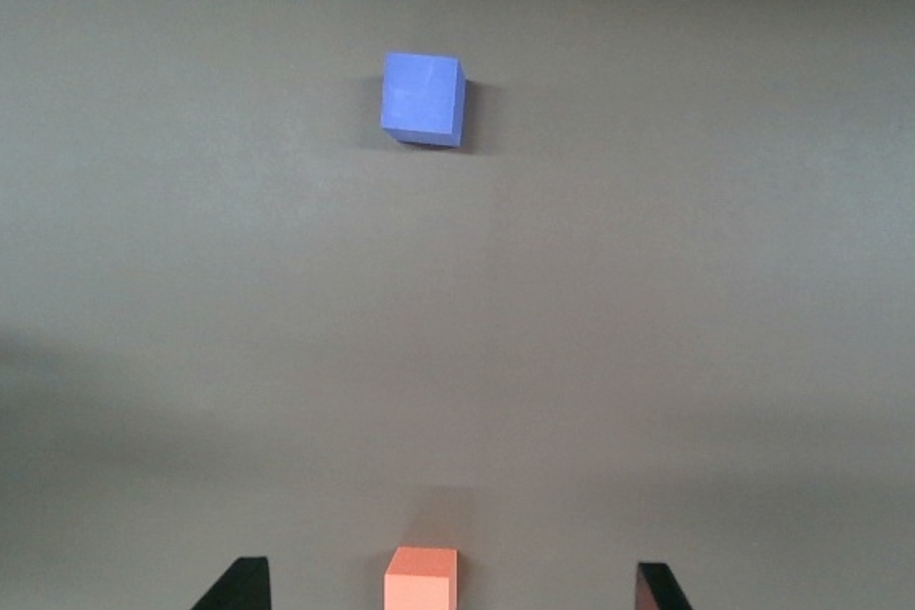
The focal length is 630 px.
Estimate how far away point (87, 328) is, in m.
0.61
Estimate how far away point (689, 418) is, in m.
0.59
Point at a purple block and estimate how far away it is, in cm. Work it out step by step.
Location: (423, 96)
Edges: (420, 144), (427, 55)
Span in pixels = √((427 - 420)² + (144 - 55)²) = 89 px
Physical span ≈ 7.0 cm
Depth = focal length × physical span / span in pixels = 630 × 7.0 / 89 = 49.6 cm
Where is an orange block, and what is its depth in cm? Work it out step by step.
Location: (418, 594)
Edges: (383, 593), (457, 593)
Span in pixels = 457 - 383 = 74 px
Physical span ≈ 6.9 cm
Depth = focal length × physical span / span in pixels = 630 × 6.9 / 74 = 58.7 cm
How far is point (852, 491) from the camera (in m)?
0.60
